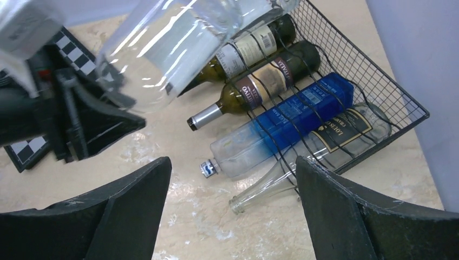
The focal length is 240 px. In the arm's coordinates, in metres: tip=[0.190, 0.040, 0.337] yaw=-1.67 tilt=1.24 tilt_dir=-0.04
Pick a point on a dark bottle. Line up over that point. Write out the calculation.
Dark bottle: at (225, 67)
Going straight down, the gripper lands at: (265, 217)
Gap right in the image ≈ -0.059 m
Gap up in the image ≈ 0.286 m
Image right, in the arm's axes = (cos(yaw), sin(yaw)) = (cos(-1.67), sin(-1.67)) = (-0.099, -0.995)
Image up, in the arm's axes = (-sin(yaw), cos(yaw)) = (0.995, -0.099)
Move = gap right · image right + gap up · image up = -0.059 · (-0.099, -0.995) + 0.286 · (0.995, -0.099) = (0.290, 0.030) m
New position = tip + move = (0.190, 0.040) + (0.290, 0.030) = (0.480, 0.070) m
Distance to move = √(0.290² + 0.030²) = 0.292 m
Lined up to begin with (within 0.02 m)? 0.292 ≥ 0.02, so no
